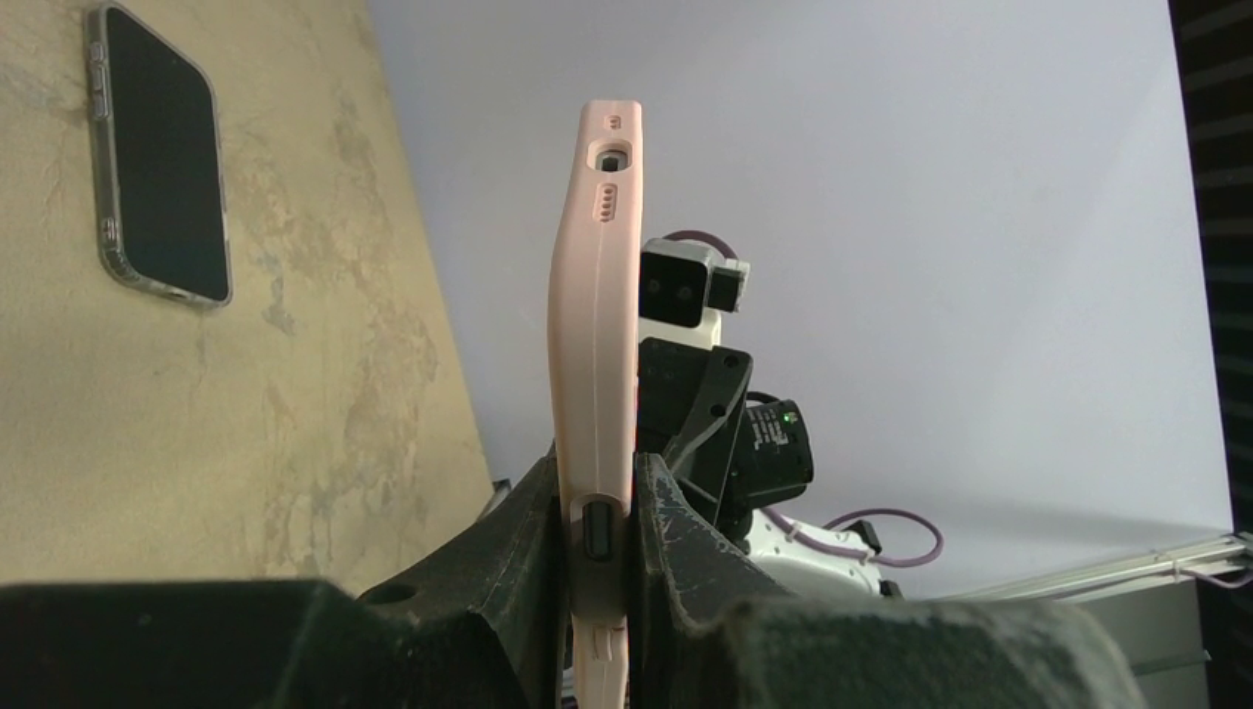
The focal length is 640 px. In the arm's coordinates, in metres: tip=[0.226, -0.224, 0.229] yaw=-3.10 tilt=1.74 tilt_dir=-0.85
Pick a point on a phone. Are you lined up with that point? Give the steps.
Phone: at (154, 117)
Going straight down, the gripper lands: left of the image
Error right in the image ≈ -0.186 m (measured parallel to the ground, though from here the point appears right of the landing spot)
Error up in the image ≈ 0.201 m
Image right, in the arm's axes = (cos(yaw), sin(yaw)) = (cos(-3.10), sin(-3.10)) = (-0.999, -0.042)
Image up, in the arm's axes = (-sin(yaw), cos(yaw)) = (0.042, -0.999)
Move = error right · image right + error up · image up = -0.186 · (-0.999, -0.042) + 0.201 · (0.042, -0.999) = (0.194, -0.193) m
Goal = tip + move = (0.226, -0.224) + (0.194, -0.193) = (0.420, -0.417) m
Distance to move = √(0.194² + (-0.193)²) = 0.274 m
Lined up (within 0.02 m)? 0.274 ≥ 0.02, so no
